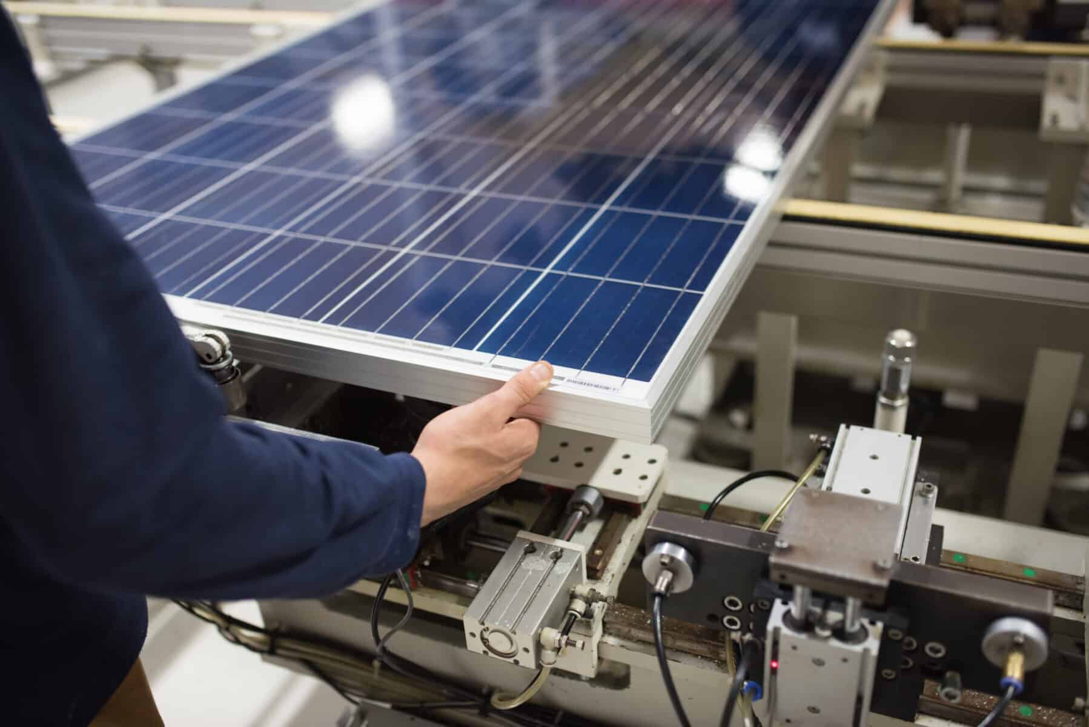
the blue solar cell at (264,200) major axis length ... 16 centimetres.
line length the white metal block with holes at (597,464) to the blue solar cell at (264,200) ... 45 centimetres.
